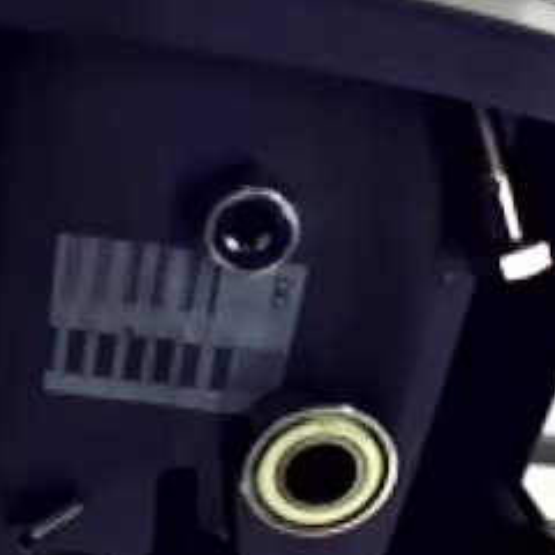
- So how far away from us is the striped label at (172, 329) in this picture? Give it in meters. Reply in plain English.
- Estimated at 0.183m.
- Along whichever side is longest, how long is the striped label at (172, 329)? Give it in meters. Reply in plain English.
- Maybe 0.050m.
